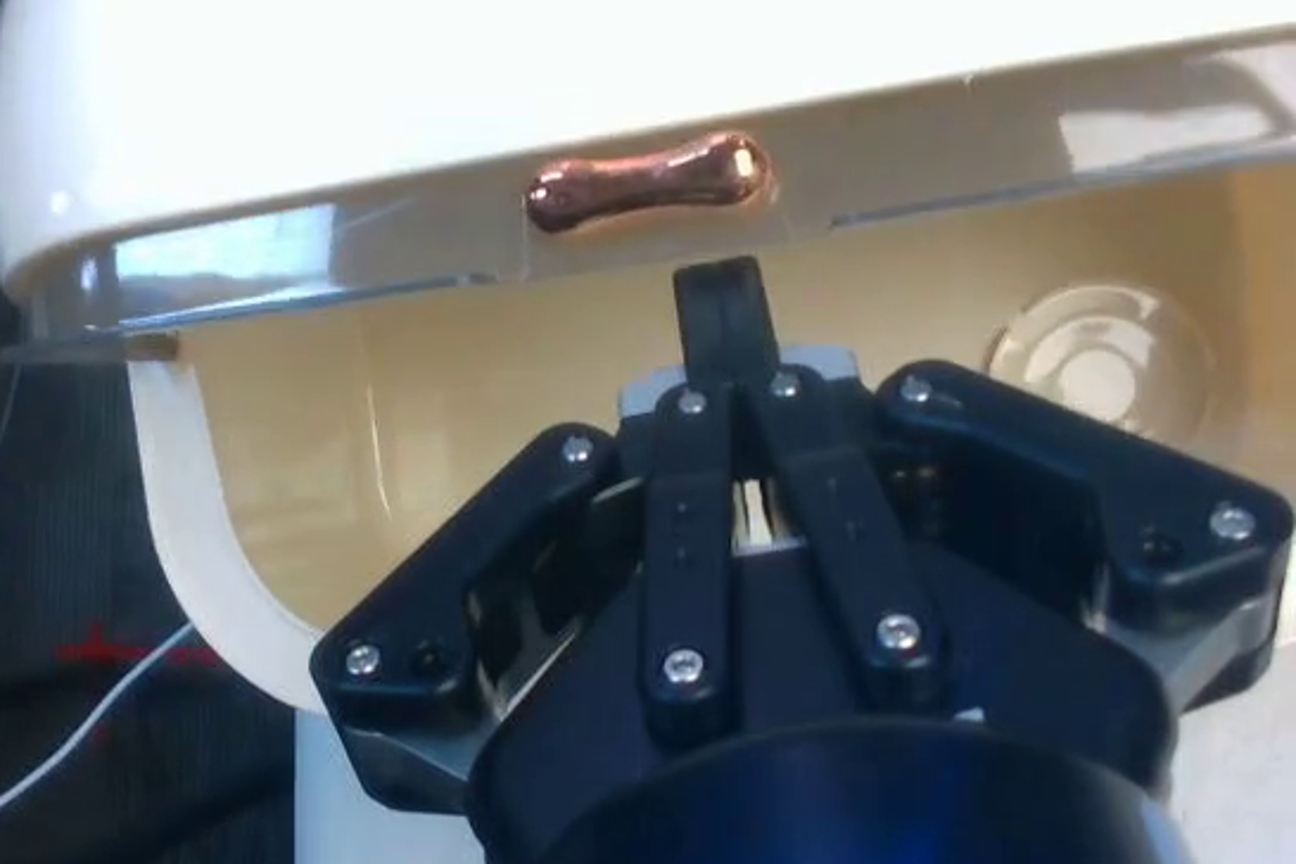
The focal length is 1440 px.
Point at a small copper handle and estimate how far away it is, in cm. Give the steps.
Position in the image: (718, 169)
Edge pixels: (526, 201), (768, 162)
Size in pixels = √((768 - 526)² + (201 - 162)²) = 245 px
Real size ≈ 4.2 cm
Depth = focal length · real size / size in pixels = 1440 · 4.2 / 245 = 24.7 cm
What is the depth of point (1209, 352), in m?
0.474
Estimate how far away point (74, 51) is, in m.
0.273
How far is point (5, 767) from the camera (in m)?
1.500
